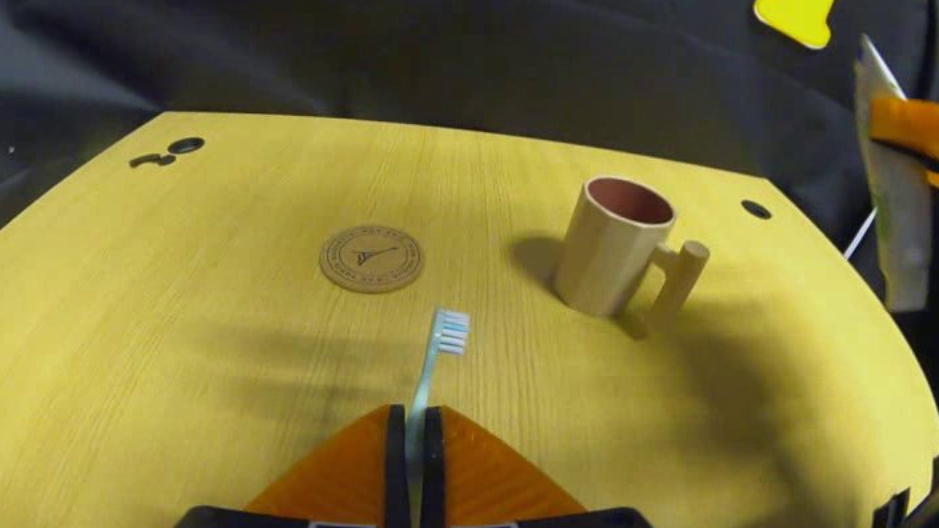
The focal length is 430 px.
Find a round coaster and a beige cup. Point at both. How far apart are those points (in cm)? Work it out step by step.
Round coaster: at (371, 258), depth ≈ 37.6 cm
Beige cup: at (611, 247), depth ≈ 29.5 cm
Gap in the image plane ≈ 18.6 cm
Depth gap = 37.6 - 29.5 = 8.1 cm
Total distance = sqrt(gap in the image plane^2 + depth gap^2) = sqrt(18.6^2 + 8.1^2) = 20.3 cm
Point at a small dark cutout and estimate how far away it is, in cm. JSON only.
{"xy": [191, 146], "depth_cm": 53.3}
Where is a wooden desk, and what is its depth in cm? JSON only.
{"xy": [127, 350], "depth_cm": 25.3}
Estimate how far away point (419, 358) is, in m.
0.291
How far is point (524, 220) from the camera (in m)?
0.453
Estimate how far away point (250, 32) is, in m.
0.502
